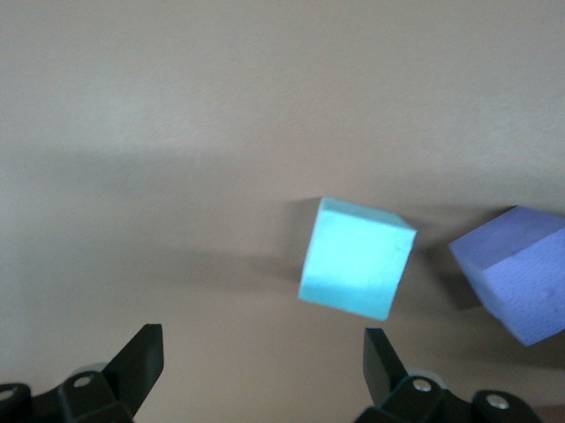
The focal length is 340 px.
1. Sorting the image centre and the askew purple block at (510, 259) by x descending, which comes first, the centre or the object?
the object
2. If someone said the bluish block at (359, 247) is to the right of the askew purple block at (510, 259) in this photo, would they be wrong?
yes
